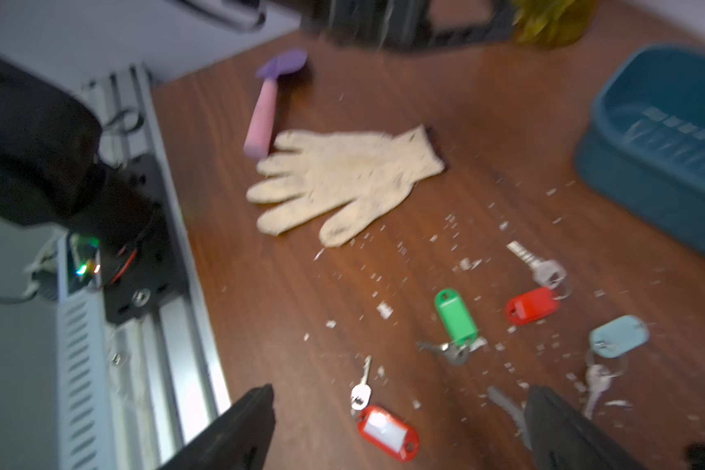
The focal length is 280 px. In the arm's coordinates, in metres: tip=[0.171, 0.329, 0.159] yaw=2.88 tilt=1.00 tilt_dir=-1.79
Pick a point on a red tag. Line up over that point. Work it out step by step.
Red tag: at (531, 305)
Spot straight below the gripper: (399, 413)
Gap right in the picture ≈ 0.115 m
Gap up in the picture ≈ 0.077 m
Picture right, in the arm's axes = (cos(yaw), sin(yaw)) = (cos(2.88), sin(2.88)) = (-0.966, 0.259)
Picture up, in the arm's axes = (-sin(yaw), cos(yaw)) = (-0.259, -0.966)
Move = gap right · picture right + gap up · picture up = 0.115 · (-0.966, 0.259) + 0.077 · (-0.259, -0.966) = (-0.131, -0.045) m
Goal = tip + move = (0.171, 0.329) + (-0.131, -0.045) = (0.040, 0.284) m
Distance to move = √((-0.131)² + (-0.045)²) = 0.139 m
Lined up before moving (within 0.02 m)? 0.139 ≥ 0.02, so no
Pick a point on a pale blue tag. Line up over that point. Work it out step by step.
Pale blue tag: at (619, 337)
Spot straight below the gripper: (399, 413)
Gap right in the picture ≈ 0.183 m
Gap up in the picture ≈ 0.053 m
Picture right, in the arm's axes = (cos(yaw), sin(yaw)) = (cos(2.88), sin(2.88)) = (-0.966, 0.259)
Picture up, in the arm's axes = (-sin(yaw), cos(yaw)) = (-0.259, -0.966)
Move = gap right · picture right + gap up · picture up = 0.183 · (-0.966, 0.259) + 0.053 · (-0.259, -0.966) = (-0.191, -0.004) m
Goal = tip + move = (0.171, 0.329) + (-0.191, -0.004) = (-0.020, 0.325) m
Distance to move = √((-0.191)² + (-0.004)²) = 0.191 m
Lined up before moving (within 0.02 m)? 0.191 ≥ 0.02, so no
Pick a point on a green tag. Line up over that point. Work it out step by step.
Green tag: at (454, 317)
Spot straight below the gripper: (399, 413)
Gap right in the picture ≈ 0.050 m
Gap up in the picture ≈ 0.069 m
Picture right, in the arm's axes = (cos(yaw), sin(yaw)) = (cos(2.88), sin(2.88)) = (-0.966, 0.259)
Picture up, in the arm's axes = (-sin(yaw), cos(yaw)) = (-0.259, -0.966)
Move = gap right · picture right + gap up · picture up = 0.050 · (-0.966, 0.259) + 0.069 · (-0.259, -0.966) = (-0.066, -0.054) m
Goal = tip + move = (0.171, 0.329) + (-0.066, -0.054) = (0.105, 0.275) m
Distance to move = √((-0.066)² + (-0.054)²) = 0.085 m
Lined up before moving (within 0.02 m)? 0.085 ≥ 0.02, so no
